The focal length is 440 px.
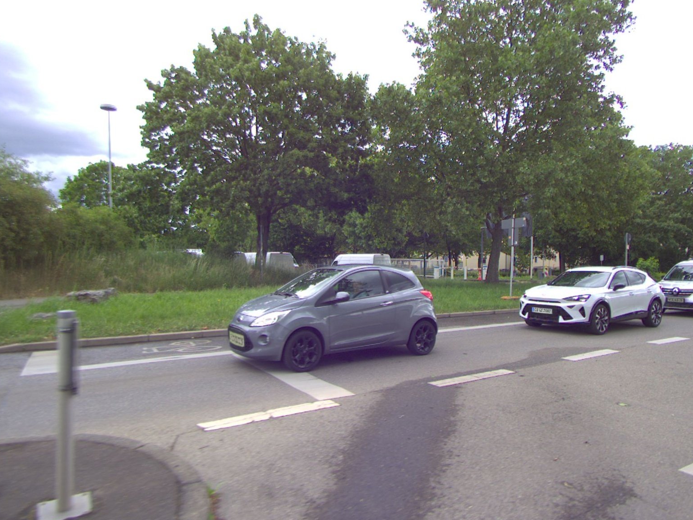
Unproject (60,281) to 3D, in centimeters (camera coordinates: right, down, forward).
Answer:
(-936, 66, 1433)

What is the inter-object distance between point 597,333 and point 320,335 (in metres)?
6.48

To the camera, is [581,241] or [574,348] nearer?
[574,348]

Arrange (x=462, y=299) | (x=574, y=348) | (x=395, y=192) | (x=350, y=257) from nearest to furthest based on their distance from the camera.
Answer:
(x=574, y=348) < (x=462, y=299) < (x=395, y=192) < (x=350, y=257)

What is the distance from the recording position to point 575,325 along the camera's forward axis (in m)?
10.4

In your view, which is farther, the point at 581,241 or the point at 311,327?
the point at 581,241

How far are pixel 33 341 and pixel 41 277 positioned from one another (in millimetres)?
8235

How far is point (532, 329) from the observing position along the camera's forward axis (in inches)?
392

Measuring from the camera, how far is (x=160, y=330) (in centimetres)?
842

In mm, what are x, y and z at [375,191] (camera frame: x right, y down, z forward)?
(1553, -3505, 23760)

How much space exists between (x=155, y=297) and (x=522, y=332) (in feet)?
28.4

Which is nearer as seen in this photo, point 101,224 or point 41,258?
point 41,258

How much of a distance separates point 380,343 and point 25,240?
491 inches

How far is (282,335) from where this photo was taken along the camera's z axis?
6046 mm

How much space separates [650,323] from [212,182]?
62.4 feet

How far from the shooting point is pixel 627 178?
22235 mm

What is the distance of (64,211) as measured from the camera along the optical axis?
15.7 m

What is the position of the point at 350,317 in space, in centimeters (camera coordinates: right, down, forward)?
(6, 83, 664)

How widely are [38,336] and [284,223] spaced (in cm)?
5096

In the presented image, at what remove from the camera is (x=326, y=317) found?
251 inches

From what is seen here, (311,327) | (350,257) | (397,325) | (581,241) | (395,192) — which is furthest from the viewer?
(581,241)

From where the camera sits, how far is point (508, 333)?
935 cm

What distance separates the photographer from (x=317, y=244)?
199 ft
